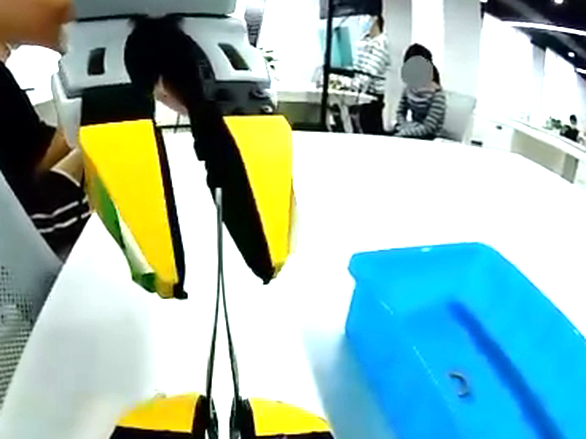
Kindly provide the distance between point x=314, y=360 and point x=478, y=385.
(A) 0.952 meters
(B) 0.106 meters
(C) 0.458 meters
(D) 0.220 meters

(B) 0.106 meters

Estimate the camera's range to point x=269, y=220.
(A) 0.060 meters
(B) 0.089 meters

(B) 0.089 meters

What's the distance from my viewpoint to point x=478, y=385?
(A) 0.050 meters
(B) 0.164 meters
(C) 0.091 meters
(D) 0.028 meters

(B) 0.164 meters

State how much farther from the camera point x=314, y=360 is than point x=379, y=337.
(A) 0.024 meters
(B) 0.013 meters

(A) 0.024 meters

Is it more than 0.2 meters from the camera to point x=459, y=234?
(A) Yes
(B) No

(A) Yes

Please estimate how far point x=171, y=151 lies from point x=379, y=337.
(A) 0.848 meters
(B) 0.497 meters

(B) 0.497 meters

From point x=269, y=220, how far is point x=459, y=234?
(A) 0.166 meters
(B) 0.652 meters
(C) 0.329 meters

(C) 0.329 meters

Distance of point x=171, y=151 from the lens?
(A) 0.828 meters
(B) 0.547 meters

(B) 0.547 meters

